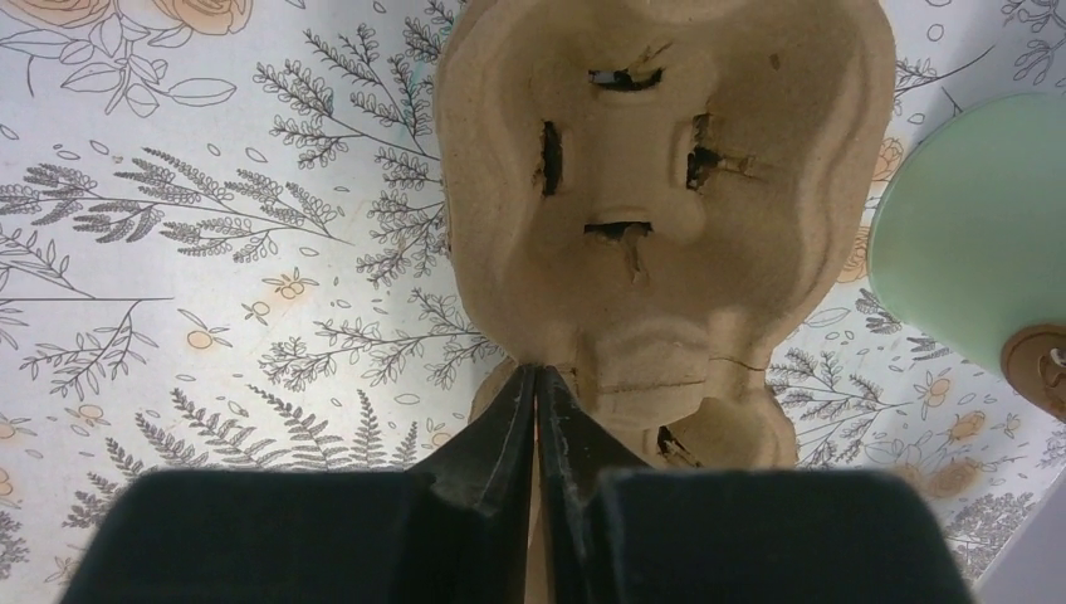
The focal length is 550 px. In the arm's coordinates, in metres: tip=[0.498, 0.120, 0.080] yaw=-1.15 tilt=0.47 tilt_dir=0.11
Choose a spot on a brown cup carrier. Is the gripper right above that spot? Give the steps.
Brown cup carrier: pixel (1033, 349)
Spot straight below the gripper: (508, 277)
Gap right in the picture ~ 0.158 m
Gap up in the picture ~ -0.005 m
Picture right, in the arm's axes = (cos(yaw), sin(yaw)) = (cos(-1.15), sin(-1.15)) = (0.408, -0.913)
Picture up, in the arm's axes = (-sin(yaw), cos(yaw)) = (0.913, 0.408)
Move = gap right * picture right + gap up * picture up = 0.158 * (0.408, -0.913) + (-0.005) * (0.913, 0.408) = (0.060, -0.146) m
New position = tip + move = (0.498, 0.120) + (0.060, -0.146) = (0.558, -0.026) m
Length of the move = sqrt(0.060**2 + (-0.146)**2) = 0.158 m
Lined up (within 0.02 m)? 0.158 >= 0.02, so no
